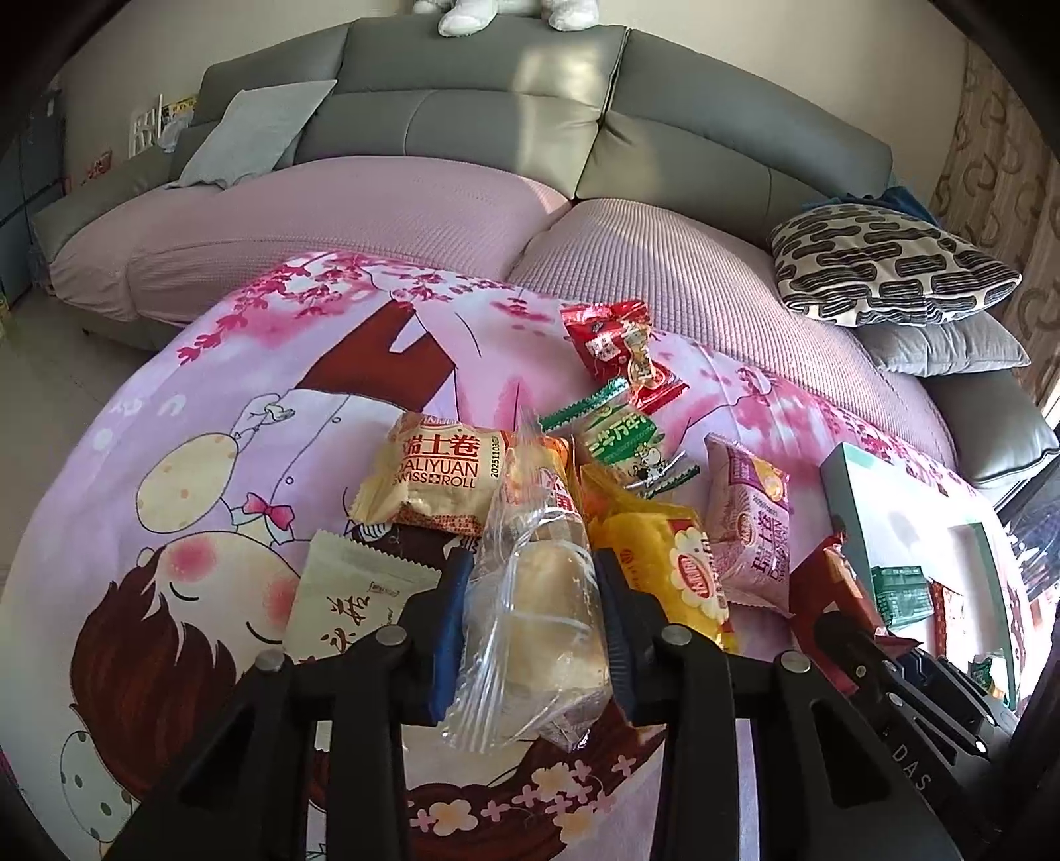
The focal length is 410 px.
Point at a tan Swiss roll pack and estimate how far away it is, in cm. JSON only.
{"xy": [434, 481], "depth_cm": 15.3}
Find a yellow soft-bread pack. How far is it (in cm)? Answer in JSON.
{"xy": [670, 570], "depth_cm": 13.5}
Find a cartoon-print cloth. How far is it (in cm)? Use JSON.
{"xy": [199, 477], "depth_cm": 15.7}
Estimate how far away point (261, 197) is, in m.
0.485
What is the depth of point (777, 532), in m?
0.177
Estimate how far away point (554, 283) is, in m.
0.400
